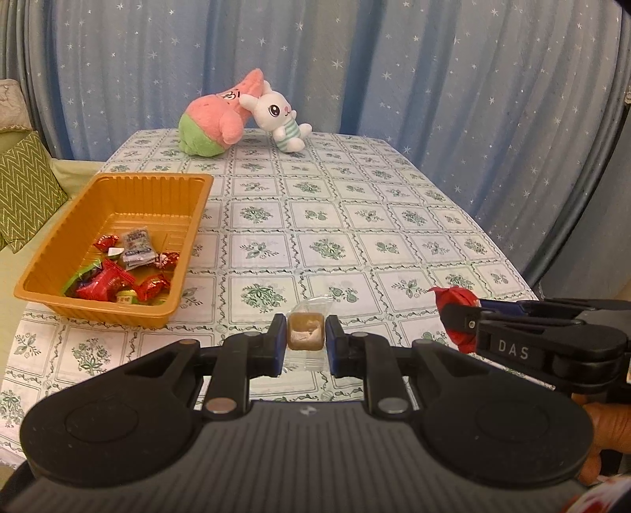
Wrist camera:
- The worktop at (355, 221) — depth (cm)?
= 51.1
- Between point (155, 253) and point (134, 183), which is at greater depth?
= point (134, 183)
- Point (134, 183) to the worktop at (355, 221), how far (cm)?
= 38.2
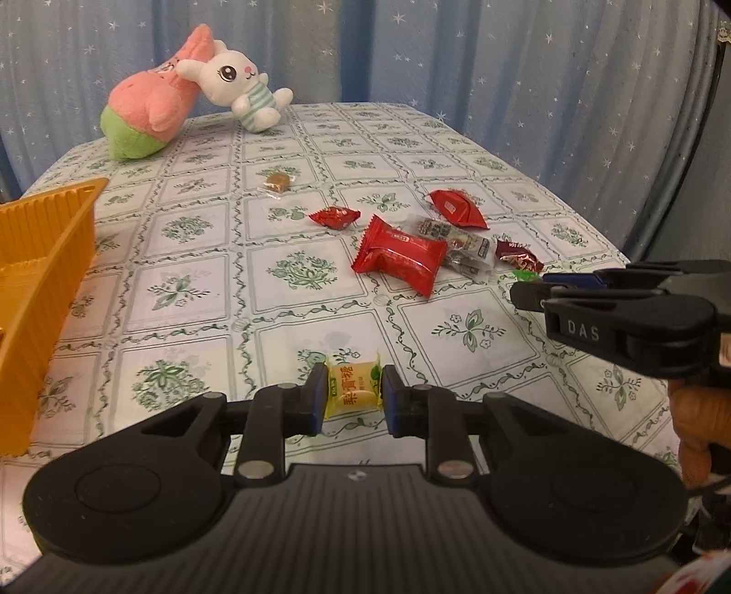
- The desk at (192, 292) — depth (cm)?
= 24.2
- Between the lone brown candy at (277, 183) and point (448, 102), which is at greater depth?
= point (448, 102)
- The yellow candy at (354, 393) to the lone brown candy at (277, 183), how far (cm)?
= 27.4
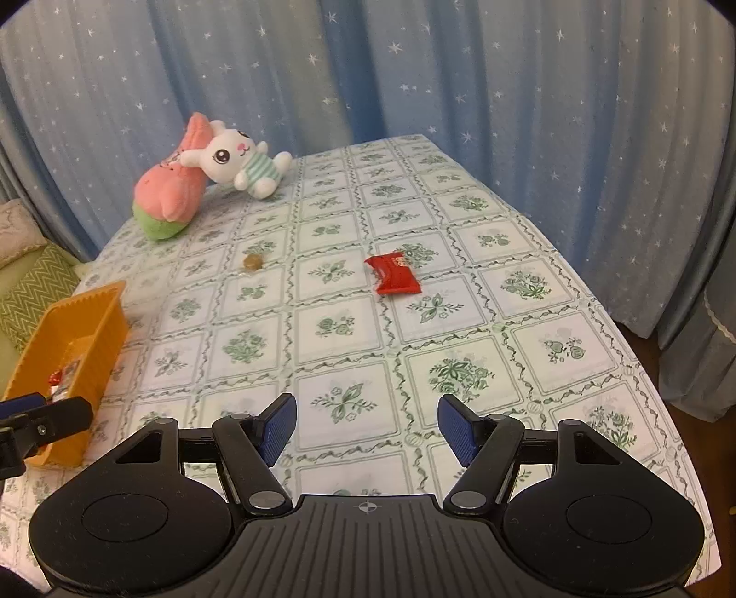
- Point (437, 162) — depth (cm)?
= 57.5
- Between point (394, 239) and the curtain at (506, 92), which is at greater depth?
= curtain at (506, 92)
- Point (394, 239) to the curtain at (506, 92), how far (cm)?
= 56.9
